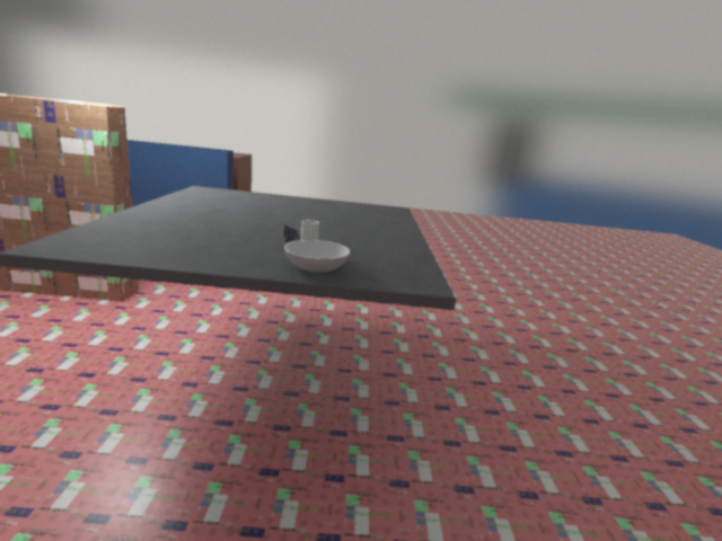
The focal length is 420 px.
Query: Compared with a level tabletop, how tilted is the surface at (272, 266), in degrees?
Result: 0 degrees
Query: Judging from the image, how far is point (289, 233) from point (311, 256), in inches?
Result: 5.9in
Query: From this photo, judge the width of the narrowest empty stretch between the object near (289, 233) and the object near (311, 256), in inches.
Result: 3.3in
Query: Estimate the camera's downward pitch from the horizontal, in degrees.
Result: 19 degrees
